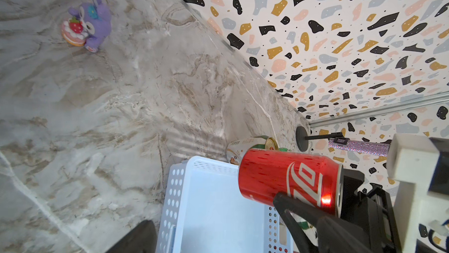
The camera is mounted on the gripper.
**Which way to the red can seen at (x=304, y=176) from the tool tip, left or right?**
Right, as far as I can tell.

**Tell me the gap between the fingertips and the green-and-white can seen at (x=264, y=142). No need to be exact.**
26 centimetres.

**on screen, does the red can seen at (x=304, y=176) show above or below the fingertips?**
In the frame, the red can seen at (x=304, y=176) is above the fingertips.

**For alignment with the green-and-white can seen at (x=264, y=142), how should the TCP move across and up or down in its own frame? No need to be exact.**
You'd move 6 centimetres right and 9 centimetres down.

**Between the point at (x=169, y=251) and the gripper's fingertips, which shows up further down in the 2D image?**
In the 2D image, the point at (x=169, y=251) appears further down.

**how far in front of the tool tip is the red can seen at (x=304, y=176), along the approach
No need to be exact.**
7 centimetres forward.

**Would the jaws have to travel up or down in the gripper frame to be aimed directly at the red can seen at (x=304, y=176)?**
Move down.

